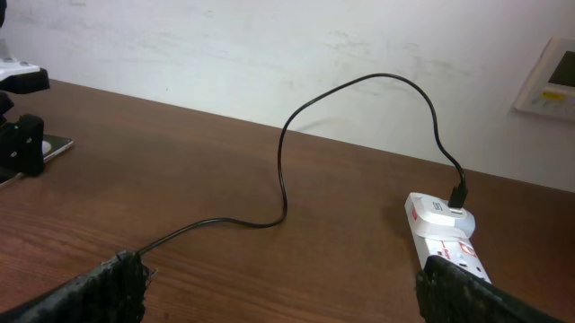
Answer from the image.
(1) Tell me how much farther the gripper must advance to line up with the socket. Reply in plain English.
Solution: Projected onto the approach axis, the distance from the fingertips to the socket comes to 20.8 cm.
(2) Determine the left-right offset of the socket from the fingertips. Reply in plain English.
Solution: The lateral offset of the socket from the gripper fingertips is 18.2 cm to the right.
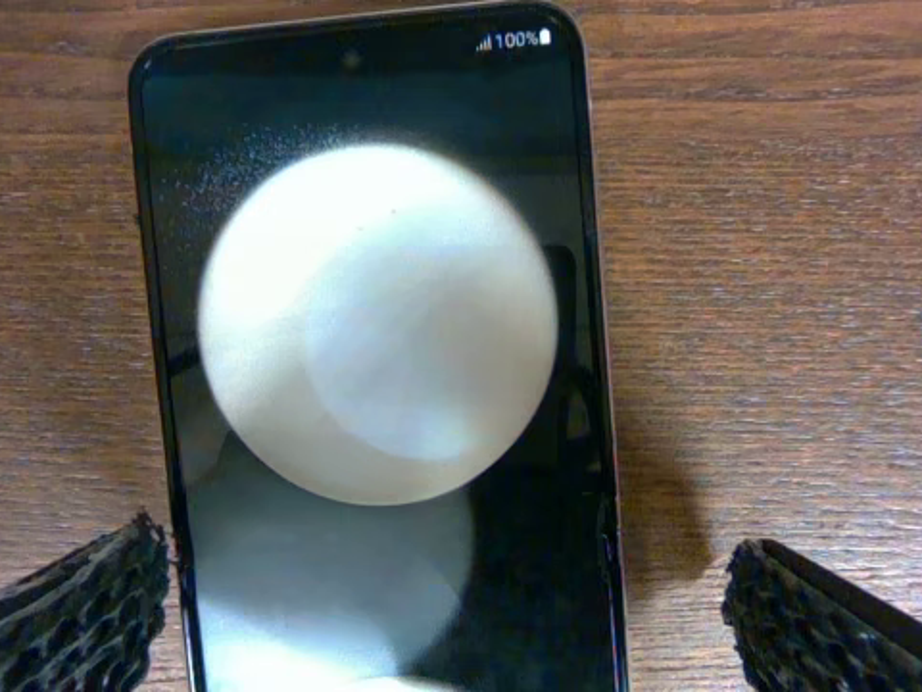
(3) Tell me how much farther the gripper must advance to line up with the black phone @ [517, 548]. Reply in plain English.
Solution: Projected onto the approach axis, the distance from the fingertips to the black phone comes to 0.8 cm.
(4) Determine the left-right offset of the black phone from the fingertips. Reply in plain English.
Solution: The lateral offset of the black phone from the gripper fingertips is 1.1 cm to the right.
